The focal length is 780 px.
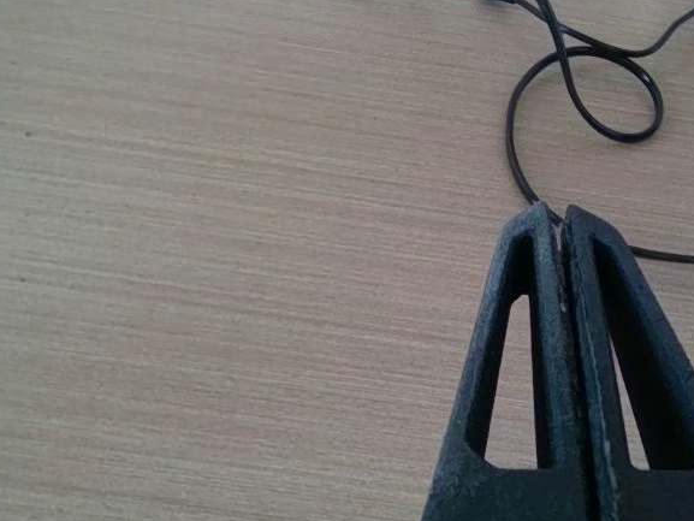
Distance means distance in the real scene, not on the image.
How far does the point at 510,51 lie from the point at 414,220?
120mm

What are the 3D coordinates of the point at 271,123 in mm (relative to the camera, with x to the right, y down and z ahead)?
(-31, -58, 341)

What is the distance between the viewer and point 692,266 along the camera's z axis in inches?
11.54

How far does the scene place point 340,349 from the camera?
27.3 centimetres

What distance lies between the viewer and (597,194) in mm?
316

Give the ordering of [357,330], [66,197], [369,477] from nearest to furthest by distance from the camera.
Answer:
[369,477], [357,330], [66,197]

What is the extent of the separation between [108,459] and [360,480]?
7.5 centimetres

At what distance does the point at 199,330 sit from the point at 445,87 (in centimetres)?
15.9

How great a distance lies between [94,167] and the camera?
0.325m

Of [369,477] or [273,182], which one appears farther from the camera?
[273,182]

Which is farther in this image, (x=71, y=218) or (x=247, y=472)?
(x=71, y=218)

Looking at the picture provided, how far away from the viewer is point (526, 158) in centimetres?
32.8

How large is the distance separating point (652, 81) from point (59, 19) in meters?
0.274

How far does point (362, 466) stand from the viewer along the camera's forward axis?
0.247 metres

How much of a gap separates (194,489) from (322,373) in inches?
2.08

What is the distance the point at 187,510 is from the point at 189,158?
0.145 m

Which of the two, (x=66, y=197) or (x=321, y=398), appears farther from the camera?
(x=66, y=197)

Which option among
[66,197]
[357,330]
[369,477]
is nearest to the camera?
[369,477]

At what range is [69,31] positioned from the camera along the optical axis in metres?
0.378

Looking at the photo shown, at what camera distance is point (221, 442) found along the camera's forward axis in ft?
0.833

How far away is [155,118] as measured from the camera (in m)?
0.343

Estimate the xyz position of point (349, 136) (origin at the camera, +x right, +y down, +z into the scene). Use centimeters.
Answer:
(0.2, -5.3, 33.6)

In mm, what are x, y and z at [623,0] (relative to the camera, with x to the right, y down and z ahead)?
(147, -140, 399)
